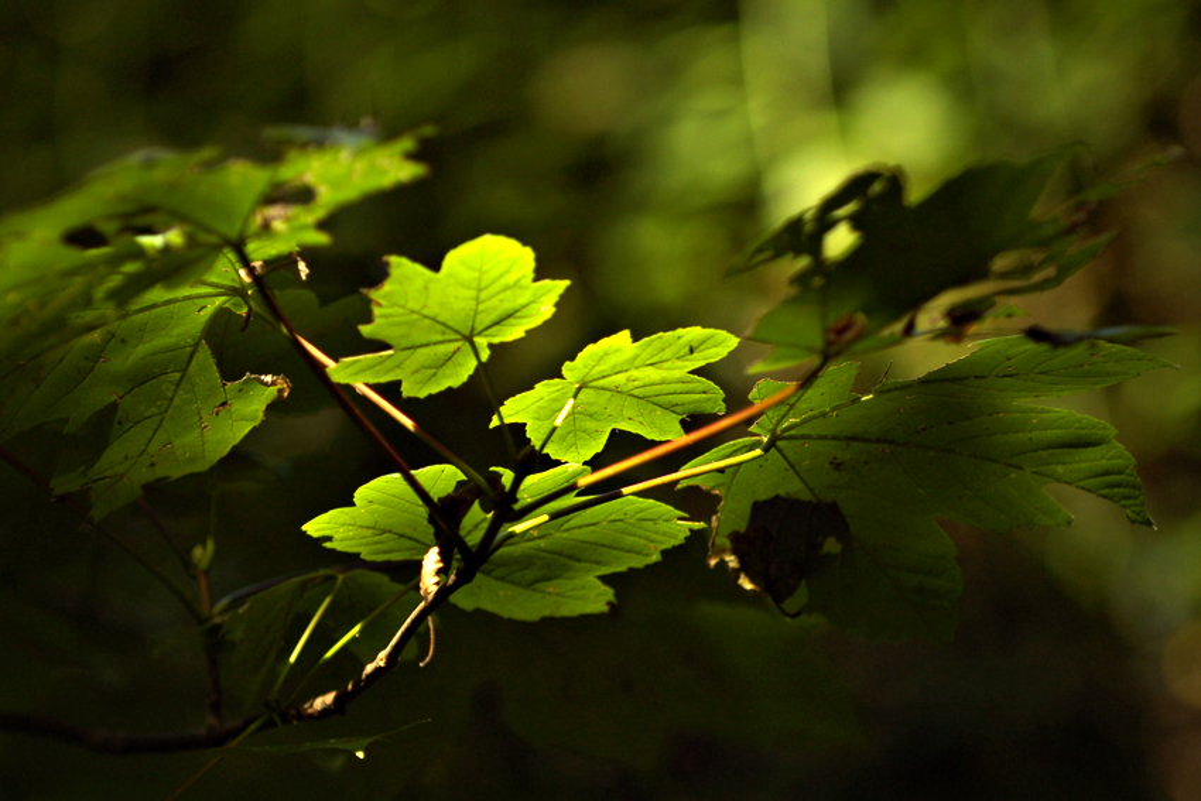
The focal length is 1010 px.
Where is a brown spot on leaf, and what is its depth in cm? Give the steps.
Location: (783, 546)
Endpoints: (710, 565), (845, 517)
Span in pixels = sqrt((845 - 710)^2 + (565 - 517)^2) = 143 px
Actual span: about 3.6 cm
Distance = focal length * actual span / span in pixels = 1010 * 3.6 / 143 = 25.4 cm
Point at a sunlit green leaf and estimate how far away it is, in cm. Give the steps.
Location: (570, 553)
Endpoints: (451, 598), (680, 513)
Span in pixels = sqrt((680 - 451)^2 + (598 - 513)^2) = 244 px
Actual span: about 6.1 cm
Distance = focal length * actual span / span in pixels = 1010 * 6.1 / 244 = 25.2 cm
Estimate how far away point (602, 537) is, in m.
0.249
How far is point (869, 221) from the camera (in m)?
0.185
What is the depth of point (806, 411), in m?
0.239
